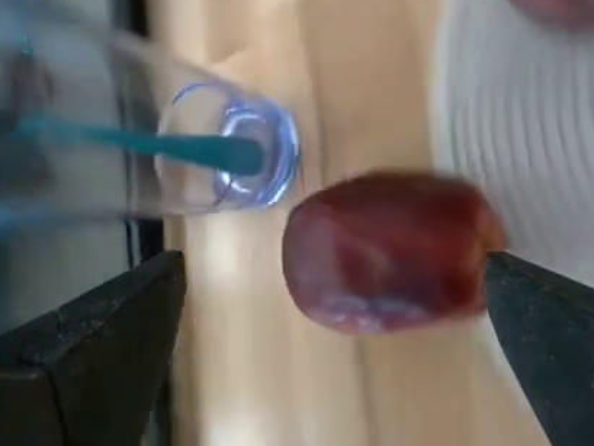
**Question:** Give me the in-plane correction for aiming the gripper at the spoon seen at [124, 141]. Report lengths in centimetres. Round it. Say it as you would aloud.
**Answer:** Seven centimetres left and two centimetres up

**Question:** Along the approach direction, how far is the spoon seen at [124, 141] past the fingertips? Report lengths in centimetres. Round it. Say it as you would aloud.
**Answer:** Six centimetres

